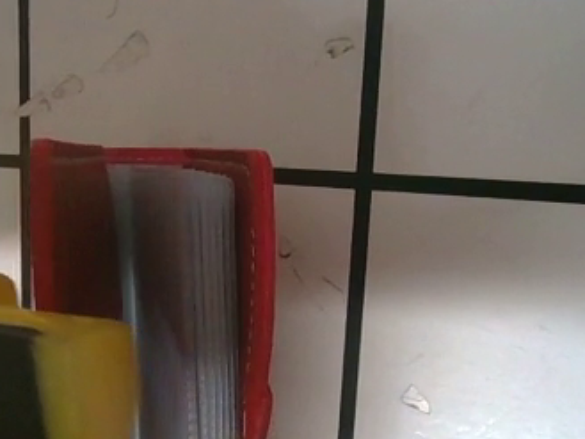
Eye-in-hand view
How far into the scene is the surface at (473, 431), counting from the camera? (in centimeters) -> about 16.1 centimetres
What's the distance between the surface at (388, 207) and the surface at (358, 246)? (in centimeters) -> about 1.2 centimetres
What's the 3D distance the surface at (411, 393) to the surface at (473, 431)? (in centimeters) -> about 1.6 centimetres
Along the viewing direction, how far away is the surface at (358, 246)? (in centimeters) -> about 16.7 centimetres
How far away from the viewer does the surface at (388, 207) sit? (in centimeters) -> about 16.4 centimetres
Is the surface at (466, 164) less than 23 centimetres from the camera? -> yes
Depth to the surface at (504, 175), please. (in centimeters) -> about 15.5 centimetres
